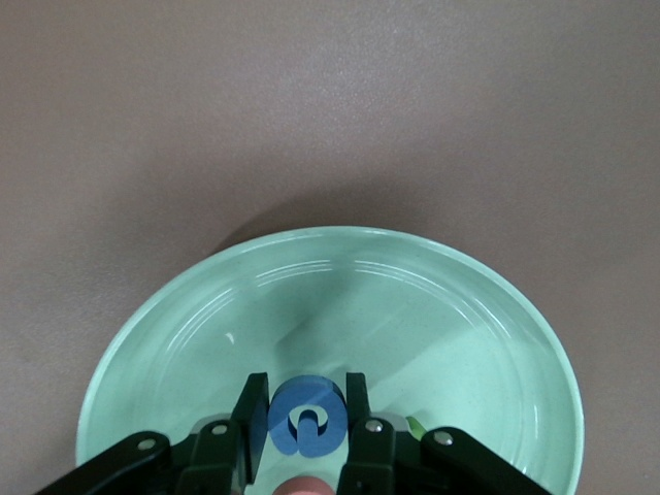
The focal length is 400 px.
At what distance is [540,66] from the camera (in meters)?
0.148

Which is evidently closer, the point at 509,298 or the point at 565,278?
the point at 509,298

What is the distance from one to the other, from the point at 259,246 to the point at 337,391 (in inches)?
2.25

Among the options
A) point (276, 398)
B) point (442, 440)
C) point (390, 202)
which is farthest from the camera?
point (390, 202)

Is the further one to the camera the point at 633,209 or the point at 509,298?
the point at 633,209

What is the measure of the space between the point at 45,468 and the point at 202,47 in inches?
7.58

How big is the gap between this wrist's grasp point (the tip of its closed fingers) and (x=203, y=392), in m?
0.044

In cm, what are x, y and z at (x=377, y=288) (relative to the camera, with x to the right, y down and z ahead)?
(1.8, 1.6, 16.1)

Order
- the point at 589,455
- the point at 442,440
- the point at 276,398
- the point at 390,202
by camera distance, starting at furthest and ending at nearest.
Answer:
the point at 589,455, the point at 390,202, the point at 276,398, the point at 442,440

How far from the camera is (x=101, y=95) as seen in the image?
0.471 ft

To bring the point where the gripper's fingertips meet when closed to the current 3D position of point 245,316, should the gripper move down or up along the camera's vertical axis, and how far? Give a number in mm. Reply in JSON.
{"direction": "up", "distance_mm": 33}

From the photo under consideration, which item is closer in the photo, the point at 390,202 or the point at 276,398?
the point at 276,398

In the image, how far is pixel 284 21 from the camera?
141 millimetres

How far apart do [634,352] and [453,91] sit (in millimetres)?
143

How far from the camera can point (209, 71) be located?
144 millimetres

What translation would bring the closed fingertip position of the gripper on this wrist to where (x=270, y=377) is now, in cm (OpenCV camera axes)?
(-1.5, -0.5, 0.6)

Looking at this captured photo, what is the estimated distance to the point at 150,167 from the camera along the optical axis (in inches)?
5.92

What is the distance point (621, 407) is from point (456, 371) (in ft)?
0.279

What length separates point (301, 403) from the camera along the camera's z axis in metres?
0.135

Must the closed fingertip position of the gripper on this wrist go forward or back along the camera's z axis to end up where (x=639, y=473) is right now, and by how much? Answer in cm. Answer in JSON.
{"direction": "forward", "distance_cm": 3.0}

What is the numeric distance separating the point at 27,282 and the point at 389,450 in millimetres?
152

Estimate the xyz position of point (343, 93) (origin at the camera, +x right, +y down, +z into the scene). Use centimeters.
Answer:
(0.4, -5.8, 14.8)

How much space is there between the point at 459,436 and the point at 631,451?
0.474 feet

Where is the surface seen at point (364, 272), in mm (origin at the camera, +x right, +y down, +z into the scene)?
(13, 9, 158)

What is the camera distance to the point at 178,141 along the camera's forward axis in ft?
0.488

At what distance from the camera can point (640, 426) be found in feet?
0.615

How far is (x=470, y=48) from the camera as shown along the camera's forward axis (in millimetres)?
146
